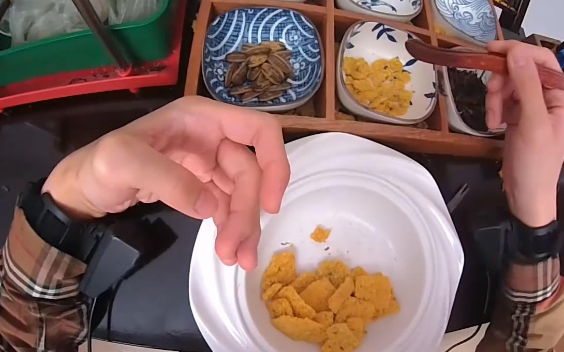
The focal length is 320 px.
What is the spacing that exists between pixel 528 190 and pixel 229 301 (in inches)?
9.46

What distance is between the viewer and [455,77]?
279 millimetres

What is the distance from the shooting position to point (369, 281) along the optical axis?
24.5 centimetres

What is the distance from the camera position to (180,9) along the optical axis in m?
0.26

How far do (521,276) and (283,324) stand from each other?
21.8 cm

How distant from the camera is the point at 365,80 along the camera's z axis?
27.2 cm

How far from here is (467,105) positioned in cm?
27.4

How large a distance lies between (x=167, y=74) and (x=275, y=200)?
16.7 centimetres

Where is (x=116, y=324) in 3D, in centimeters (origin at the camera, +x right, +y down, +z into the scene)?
(-16.3, 14.1, 25.3)

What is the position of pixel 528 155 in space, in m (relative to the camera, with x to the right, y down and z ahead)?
(0.176, -0.015, 0.177)

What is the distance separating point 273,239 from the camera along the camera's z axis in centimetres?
25.4

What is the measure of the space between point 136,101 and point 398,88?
25.1cm

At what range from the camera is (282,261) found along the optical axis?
0.25 m

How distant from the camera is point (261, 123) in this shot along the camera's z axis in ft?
0.56

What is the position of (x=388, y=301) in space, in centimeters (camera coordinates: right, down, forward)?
(8.8, 10.6, 24.2)

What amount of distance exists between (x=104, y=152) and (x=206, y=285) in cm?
11.9

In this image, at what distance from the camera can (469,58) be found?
19.6 centimetres

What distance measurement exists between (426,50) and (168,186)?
0.21 meters
